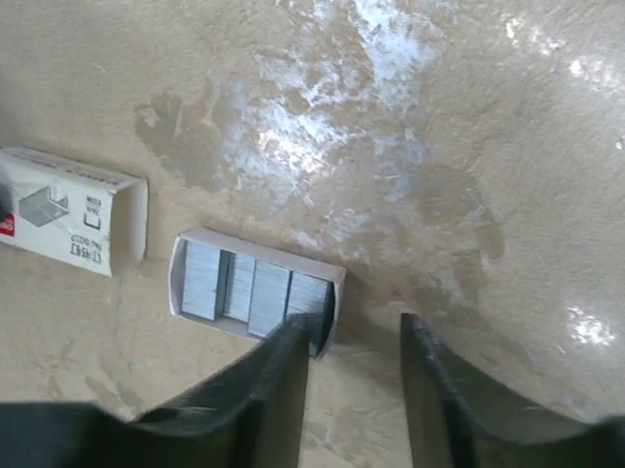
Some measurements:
Q: What's the approach distance from the fingertips to the box at pixel (73, 214)?
A. 3.3cm
B. 9.7cm
C. 4.8cm
D. 6.8cm
A: A
Q: What side-to-side motion aligns the claw with the box at pixel (73, 214)?
A. right 9.3cm
B. left 9.3cm
A: B
